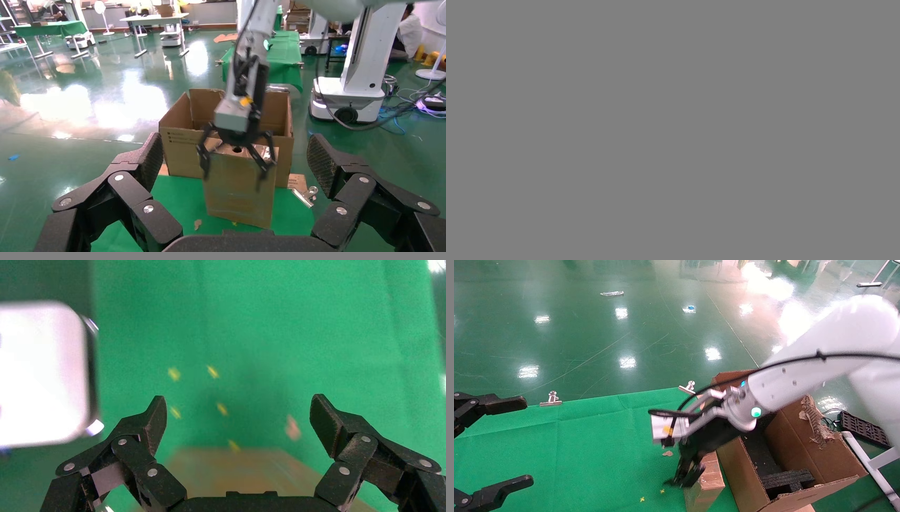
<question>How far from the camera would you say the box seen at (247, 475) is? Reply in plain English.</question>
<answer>About 0.344 m from the camera.</answer>
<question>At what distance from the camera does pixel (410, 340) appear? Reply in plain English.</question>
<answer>Depth: 0.369 m.</answer>
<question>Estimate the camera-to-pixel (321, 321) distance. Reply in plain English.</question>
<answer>0.371 m or so.</answer>
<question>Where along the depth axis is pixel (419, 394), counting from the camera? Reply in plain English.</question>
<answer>Around 0.364 m.</answer>
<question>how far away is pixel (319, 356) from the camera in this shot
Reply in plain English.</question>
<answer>Maybe 0.368 m.</answer>
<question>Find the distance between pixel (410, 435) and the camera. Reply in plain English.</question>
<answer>About 0.360 m.</answer>
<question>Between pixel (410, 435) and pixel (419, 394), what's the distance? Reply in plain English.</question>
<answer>About 0.068 m, straight-line.</answer>
